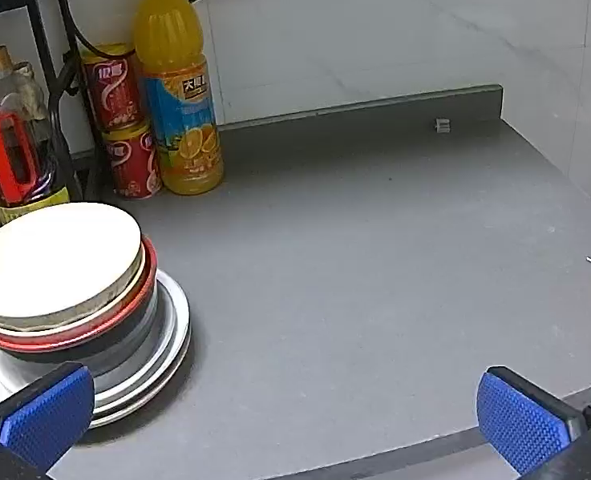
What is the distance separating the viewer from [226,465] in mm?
428

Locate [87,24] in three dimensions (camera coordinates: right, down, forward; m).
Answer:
(-0.259, -0.268, 0.677)

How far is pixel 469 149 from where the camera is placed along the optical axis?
0.79m

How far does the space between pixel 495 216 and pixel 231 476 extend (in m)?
0.42

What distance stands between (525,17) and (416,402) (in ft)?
2.02

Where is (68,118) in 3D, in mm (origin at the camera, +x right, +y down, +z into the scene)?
(-300, -159, 737)

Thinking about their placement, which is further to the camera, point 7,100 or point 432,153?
point 432,153

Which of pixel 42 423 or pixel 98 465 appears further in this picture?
pixel 98 465

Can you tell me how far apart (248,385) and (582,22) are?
74.7 centimetres

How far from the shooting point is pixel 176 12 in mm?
624

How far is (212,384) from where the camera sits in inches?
19.53

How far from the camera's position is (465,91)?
0.83 meters

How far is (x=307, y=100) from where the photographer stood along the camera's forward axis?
806 mm

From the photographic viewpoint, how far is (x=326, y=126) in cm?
81.4

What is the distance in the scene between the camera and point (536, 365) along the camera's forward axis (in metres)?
0.48

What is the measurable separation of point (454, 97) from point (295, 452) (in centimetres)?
58.7
